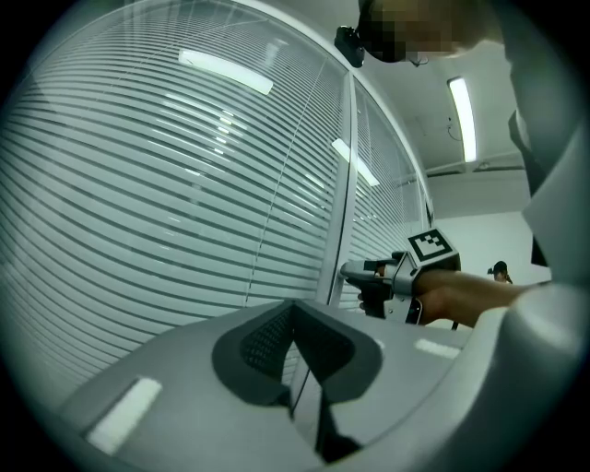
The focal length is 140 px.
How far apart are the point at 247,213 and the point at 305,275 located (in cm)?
16.1

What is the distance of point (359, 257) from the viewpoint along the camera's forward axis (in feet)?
1.258

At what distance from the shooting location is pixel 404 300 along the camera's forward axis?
0.145 meters

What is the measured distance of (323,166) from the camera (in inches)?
12.57

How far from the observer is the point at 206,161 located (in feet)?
0.585

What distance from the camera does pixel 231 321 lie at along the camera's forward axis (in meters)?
0.067

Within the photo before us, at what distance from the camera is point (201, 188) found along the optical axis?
0.573 ft

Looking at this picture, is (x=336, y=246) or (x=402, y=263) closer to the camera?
(x=402, y=263)

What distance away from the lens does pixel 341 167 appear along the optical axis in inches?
13.57

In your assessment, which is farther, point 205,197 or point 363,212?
point 363,212

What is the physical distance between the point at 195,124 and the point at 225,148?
0.223 ft

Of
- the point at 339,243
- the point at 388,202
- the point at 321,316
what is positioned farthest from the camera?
the point at 388,202

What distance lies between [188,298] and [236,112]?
325mm

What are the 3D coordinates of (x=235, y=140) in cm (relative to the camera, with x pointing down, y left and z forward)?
(-16.4, 10.2, 20.4)

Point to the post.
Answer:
[338,183]

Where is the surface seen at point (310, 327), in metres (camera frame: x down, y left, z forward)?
(0.060, -0.010, 0.081)

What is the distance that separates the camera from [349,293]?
0.343 m

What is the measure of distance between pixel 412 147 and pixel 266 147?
202.7 centimetres
